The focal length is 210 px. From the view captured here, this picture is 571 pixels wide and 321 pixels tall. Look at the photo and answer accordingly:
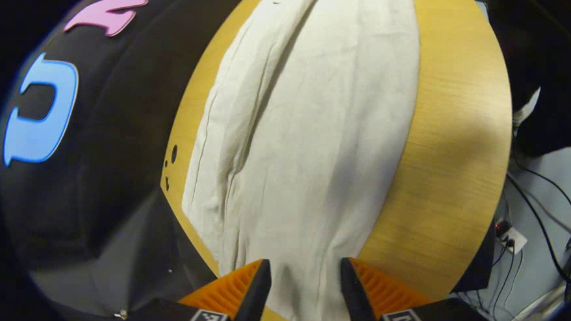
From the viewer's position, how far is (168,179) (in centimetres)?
57.2

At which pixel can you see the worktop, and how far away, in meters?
(456, 150), 0.090 meters

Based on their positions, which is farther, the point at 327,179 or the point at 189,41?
the point at 189,41

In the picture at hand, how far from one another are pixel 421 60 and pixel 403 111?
5.0 cm

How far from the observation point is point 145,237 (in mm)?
518

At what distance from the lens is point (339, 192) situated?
0.470ft

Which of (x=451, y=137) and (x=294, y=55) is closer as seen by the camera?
(x=451, y=137)

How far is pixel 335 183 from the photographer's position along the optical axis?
14.7cm

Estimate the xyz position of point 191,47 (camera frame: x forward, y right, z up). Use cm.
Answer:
(54.3, -32.2, 43.1)

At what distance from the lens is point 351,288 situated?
9.0cm

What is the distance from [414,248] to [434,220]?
0.080 feet

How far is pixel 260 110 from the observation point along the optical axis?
237 mm

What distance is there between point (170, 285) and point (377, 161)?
684 millimetres

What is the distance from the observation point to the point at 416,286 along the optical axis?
90 mm

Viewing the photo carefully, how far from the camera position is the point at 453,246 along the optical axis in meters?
0.08

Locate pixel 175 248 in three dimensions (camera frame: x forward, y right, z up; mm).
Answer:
(556, -372, -314)

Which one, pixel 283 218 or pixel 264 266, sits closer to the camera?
pixel 264 266

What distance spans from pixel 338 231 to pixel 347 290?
5.1 cm
